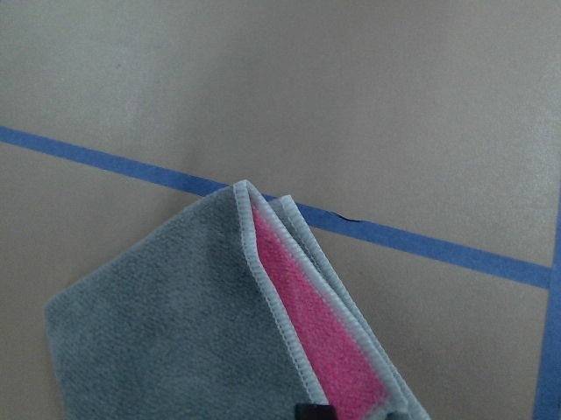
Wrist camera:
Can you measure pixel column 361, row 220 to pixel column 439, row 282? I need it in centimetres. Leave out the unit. 4.6
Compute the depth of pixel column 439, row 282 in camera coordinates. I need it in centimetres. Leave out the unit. 18.5
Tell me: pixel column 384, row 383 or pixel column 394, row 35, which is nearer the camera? pixel column 384, row 383
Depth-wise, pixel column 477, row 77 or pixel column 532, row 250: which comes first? pixel column 532, row 250
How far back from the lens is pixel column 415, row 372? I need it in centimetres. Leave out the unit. 17.3
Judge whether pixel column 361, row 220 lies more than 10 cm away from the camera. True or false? true
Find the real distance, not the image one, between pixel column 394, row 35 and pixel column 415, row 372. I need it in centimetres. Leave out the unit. 18.5
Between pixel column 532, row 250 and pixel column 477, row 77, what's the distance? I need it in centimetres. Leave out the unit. 9.8
